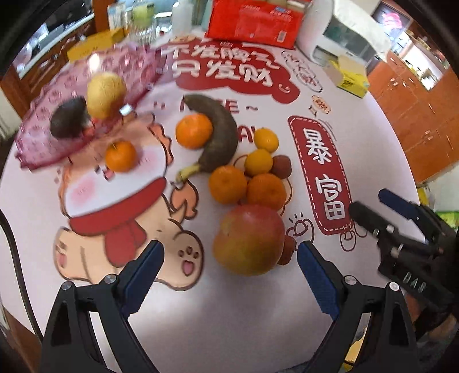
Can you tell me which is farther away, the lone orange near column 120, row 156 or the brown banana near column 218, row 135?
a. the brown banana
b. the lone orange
a

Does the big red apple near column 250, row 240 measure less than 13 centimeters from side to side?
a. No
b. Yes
b

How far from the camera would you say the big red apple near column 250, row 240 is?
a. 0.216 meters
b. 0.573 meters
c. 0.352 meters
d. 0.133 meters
d

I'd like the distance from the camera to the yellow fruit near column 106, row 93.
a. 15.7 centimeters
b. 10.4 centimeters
a

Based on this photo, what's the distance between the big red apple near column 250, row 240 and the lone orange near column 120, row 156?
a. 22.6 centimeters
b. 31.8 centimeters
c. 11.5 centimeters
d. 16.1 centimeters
d

